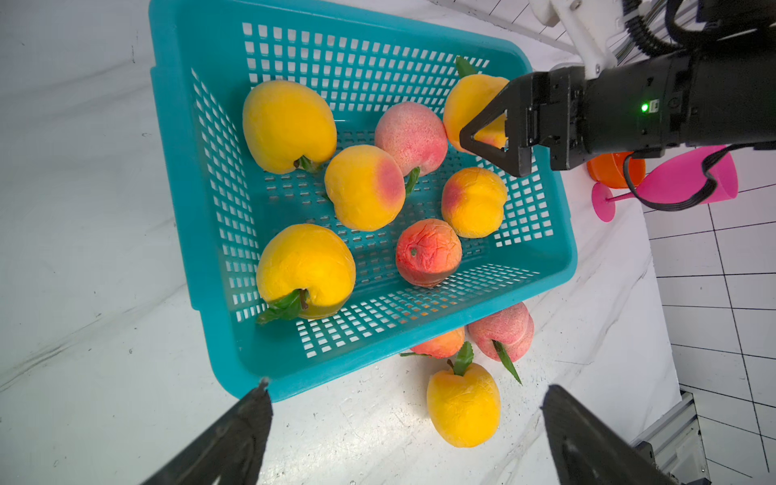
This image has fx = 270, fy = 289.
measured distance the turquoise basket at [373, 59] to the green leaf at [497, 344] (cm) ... 31.1
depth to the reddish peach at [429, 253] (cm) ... 26.6
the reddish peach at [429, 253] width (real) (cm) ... 6.9
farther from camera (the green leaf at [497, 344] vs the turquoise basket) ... green leaf
